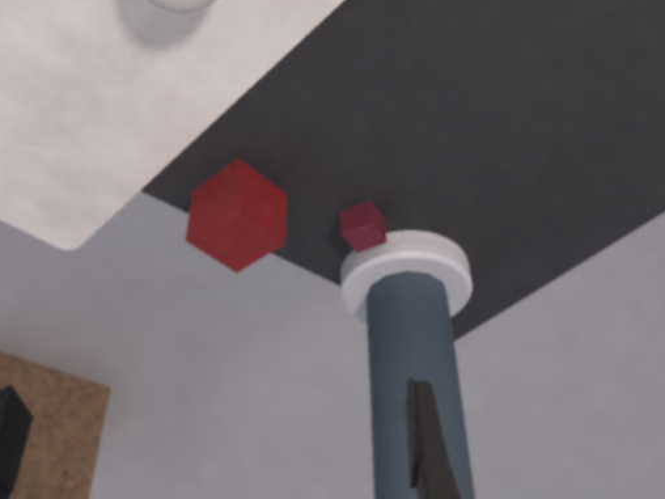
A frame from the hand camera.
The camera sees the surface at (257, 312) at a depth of 2130 mm.
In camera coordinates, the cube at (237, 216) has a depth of 428 mm.
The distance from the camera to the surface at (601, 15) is 380 mm.
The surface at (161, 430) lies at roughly 2660 mm from the camera.
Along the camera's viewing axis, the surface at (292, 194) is 473 mm out.
